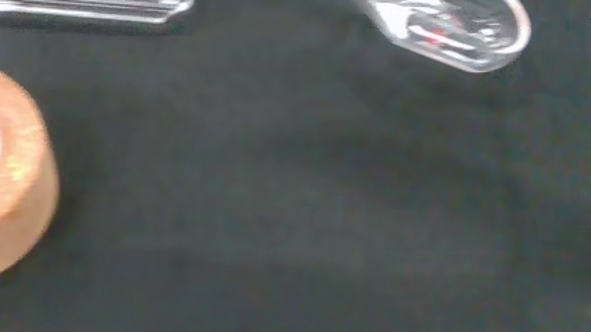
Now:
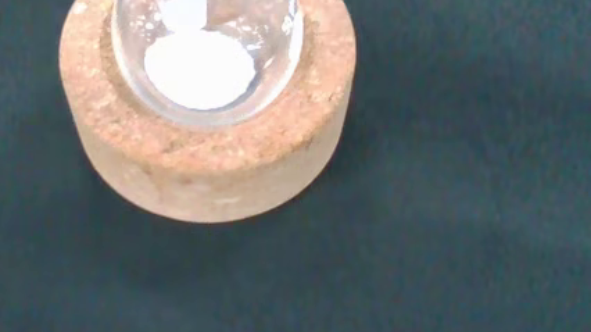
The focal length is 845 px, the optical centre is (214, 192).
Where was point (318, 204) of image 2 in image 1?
[43, 259]
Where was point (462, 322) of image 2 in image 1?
[163, 327]
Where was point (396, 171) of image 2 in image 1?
[102, 221]
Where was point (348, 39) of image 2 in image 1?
[35, 127]
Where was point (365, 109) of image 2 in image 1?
[73, 177]
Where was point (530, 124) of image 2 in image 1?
[200, 167]
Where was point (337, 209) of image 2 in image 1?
[59, 259]
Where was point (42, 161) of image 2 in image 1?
out of view
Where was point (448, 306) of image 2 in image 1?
[151, 316]
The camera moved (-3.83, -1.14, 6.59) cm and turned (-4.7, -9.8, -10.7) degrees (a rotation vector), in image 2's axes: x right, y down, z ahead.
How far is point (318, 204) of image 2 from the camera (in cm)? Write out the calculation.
Same point in image 1: (43, 259)
Lens distortion: small
Corrected for the turn = (43, 259) rotated by (4.7, 9.8, 10.7) degrees = (186, 170)
Disparity in x = 186 - 318 = -132 px
Pixels from centre = 186 - 214 = -28 px
Depth = (focal length * move right - pixels from centre * move ahead) / disparity = (845 * (-3.83) - (-28) * 6.59) / (-132) = (-3236.35 - (-184.52)) / (-132) = -3051.83 / (-132) = 23.1 cm
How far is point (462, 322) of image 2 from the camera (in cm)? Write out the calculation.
Same point in image 1: (163, 327)
Lens distortion: small
Corrected for the turn = (163, 327) rotated by (4.7, 9.8, 10.7) degrees = (289, 259)
Disparity in x = 289 - 462 = -173 px
Pixels from centre = 289 - 214 = 75 px
Depth = (focal length * move right - pixels from centre * move ahead) / disparity = (845 * (-3.83) - 75 * 6.59) / (-173) = (-3236.35 - 494.25) / (-173) = -3730.6 / (-173) = 21.6 cm
